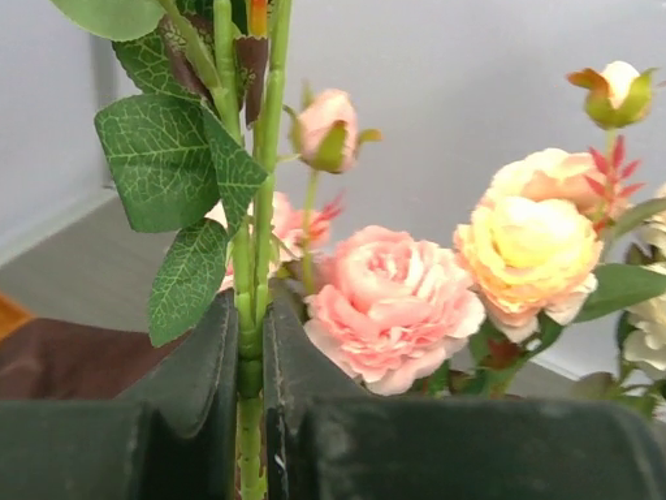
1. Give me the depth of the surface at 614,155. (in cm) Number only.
29.3
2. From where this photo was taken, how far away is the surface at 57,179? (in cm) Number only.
93.5
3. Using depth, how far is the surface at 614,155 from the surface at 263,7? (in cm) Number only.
23.8
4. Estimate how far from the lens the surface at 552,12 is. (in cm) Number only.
62.1
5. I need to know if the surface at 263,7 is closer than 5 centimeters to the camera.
No
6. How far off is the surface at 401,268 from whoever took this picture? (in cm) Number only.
24.1
